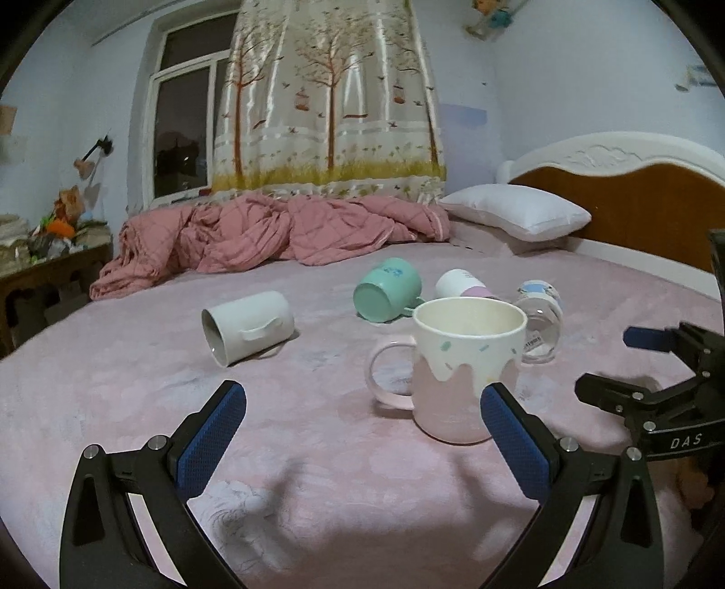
- distance camera to the white mug near (246,325): 31.4 centimeters
- distance camera to the white pillow near (516,217): 81.6 centimeters
- distance camera to the bed near (316,498): 13.8 centimeters
- distance camera to the green mug near (385,290): 41.3 centimeters
